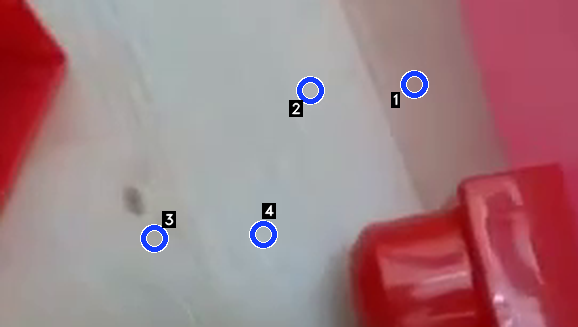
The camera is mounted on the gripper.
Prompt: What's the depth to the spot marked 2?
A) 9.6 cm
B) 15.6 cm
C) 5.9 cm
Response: B

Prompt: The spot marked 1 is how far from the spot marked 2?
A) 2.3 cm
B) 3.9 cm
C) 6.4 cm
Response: A

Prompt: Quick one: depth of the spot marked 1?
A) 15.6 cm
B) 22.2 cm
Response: A

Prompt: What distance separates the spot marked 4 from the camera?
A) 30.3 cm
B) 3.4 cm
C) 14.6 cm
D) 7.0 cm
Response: C

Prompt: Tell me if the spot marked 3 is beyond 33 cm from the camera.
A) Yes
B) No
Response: B

